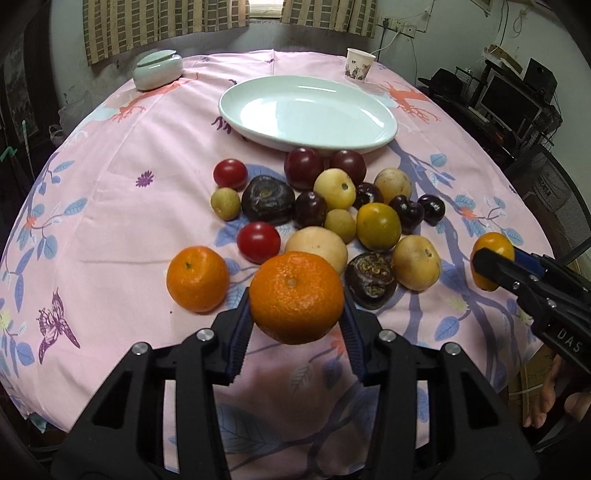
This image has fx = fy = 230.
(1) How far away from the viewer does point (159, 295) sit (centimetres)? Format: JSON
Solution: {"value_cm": 14.9}
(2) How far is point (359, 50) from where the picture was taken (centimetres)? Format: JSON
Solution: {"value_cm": 91.5}
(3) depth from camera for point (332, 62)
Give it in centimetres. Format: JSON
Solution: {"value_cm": 54.5}
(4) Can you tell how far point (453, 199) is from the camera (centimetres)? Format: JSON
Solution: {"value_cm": 24.2}
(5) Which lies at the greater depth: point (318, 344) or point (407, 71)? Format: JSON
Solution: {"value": "point (407, 71)"}
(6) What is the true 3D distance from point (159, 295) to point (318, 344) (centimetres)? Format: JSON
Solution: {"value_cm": 12.4}
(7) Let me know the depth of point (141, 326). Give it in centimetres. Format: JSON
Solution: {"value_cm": 13.1}
